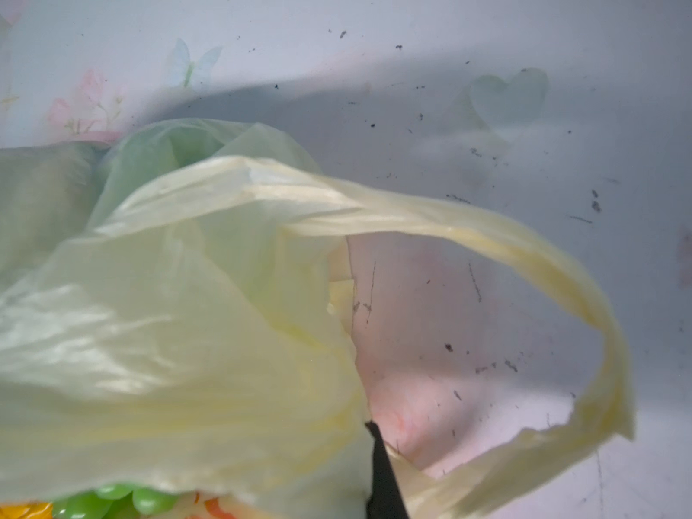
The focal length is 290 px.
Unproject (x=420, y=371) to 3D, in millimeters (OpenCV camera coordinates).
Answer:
(36, 50, 135)

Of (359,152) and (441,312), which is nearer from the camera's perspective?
(441,312)

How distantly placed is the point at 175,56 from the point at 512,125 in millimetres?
221

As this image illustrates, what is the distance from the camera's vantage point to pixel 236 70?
192mm

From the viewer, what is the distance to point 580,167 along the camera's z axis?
0.125 m

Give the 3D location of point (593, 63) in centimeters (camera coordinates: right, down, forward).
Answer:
(11.1, -8.2, 12.9)

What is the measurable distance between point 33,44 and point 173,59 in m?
0.158

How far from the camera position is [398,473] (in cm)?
12.9

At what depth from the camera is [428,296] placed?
0.138 m

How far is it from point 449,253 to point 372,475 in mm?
97

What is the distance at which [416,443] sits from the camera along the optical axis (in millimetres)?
132

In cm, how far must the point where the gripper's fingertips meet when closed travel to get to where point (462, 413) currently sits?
6.2

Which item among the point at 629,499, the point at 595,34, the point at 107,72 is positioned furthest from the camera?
the point at 107,72

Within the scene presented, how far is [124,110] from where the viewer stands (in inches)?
8.73

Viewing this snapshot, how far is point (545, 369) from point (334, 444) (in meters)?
0.097

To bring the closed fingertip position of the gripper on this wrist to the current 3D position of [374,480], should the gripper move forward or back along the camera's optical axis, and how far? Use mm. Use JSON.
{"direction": "back", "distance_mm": 25}

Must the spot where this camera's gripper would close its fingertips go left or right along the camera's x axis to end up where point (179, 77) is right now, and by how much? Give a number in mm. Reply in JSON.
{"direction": "left", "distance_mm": 115}

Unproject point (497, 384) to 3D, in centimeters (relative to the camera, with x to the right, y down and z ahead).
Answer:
(6.7, 5.2, 12.4)

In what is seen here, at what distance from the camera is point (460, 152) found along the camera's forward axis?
0.142 meters

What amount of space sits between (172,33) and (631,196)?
0.937 ft

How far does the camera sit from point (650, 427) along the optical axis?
4.17 inches

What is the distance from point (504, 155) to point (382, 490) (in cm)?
13.6

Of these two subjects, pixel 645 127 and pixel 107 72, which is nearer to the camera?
pixel 645 127

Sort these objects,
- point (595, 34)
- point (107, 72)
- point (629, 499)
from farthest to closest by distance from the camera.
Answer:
point (107, 72), point (595, 34), point (629, 499)

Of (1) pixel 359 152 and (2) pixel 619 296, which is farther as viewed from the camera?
(1) pixel 359 152

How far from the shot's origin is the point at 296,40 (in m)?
0.181

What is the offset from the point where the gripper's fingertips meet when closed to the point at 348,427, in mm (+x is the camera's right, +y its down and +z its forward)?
(-2, -6, -4)
